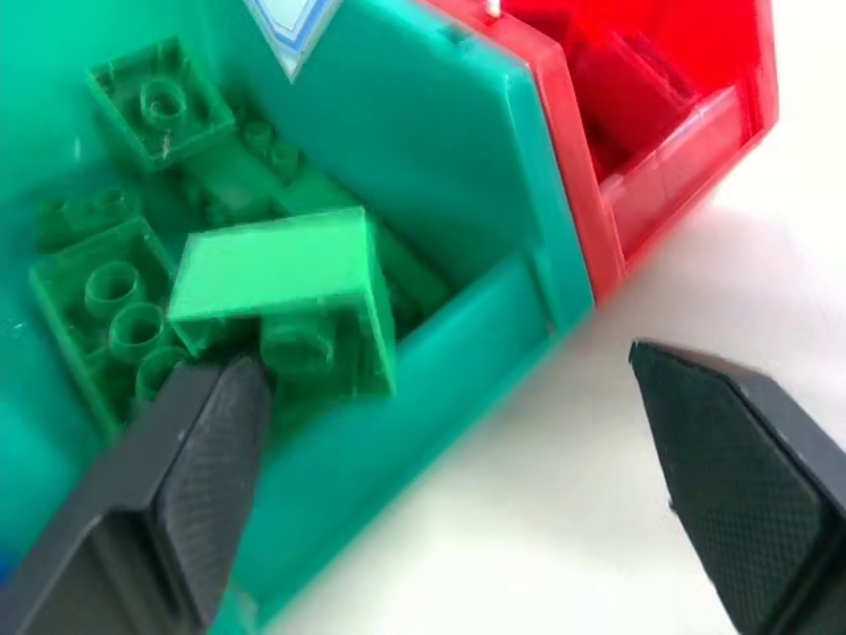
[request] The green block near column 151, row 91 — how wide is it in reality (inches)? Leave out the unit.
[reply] 1.2
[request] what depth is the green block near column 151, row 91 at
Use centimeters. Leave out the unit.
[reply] 15.8
